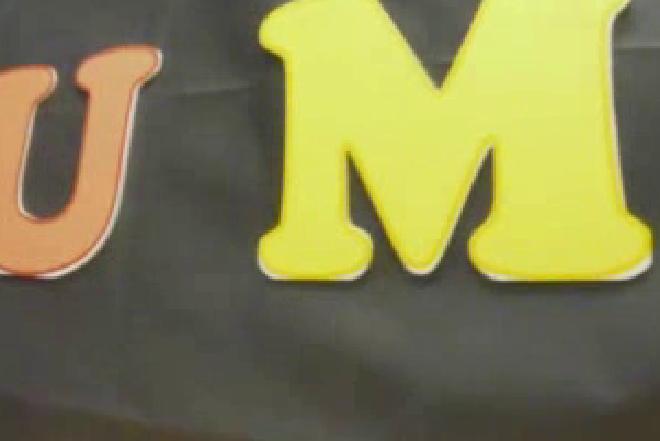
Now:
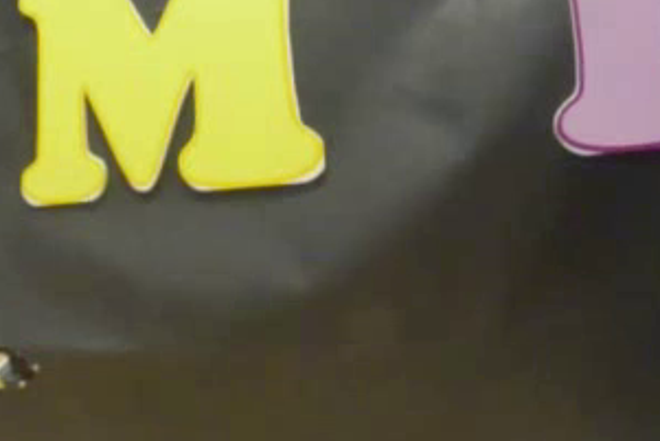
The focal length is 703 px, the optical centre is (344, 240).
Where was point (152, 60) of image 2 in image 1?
[438, 118]
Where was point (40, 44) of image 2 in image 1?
[288, 87]
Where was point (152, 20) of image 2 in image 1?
[437, 71]
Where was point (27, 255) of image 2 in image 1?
[258, 332]
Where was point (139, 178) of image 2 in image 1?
[415, 258]
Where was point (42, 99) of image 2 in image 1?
[290, 153]
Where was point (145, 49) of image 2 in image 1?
[429, 104]
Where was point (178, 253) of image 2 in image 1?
[457, 348]
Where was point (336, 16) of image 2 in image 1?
[652, 84]
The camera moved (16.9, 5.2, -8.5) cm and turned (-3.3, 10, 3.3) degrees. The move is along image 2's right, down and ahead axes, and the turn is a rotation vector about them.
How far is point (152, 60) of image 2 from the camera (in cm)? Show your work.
In image 1: (438, 118)
Lens distortion: too large to triangulate
Estimated depth ≈ 70.1 cm
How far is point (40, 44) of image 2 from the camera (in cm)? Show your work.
In image 1: (288, 87)
Lens distortion: too large to triangulate
Estimated depth ≈ 74.4 cm
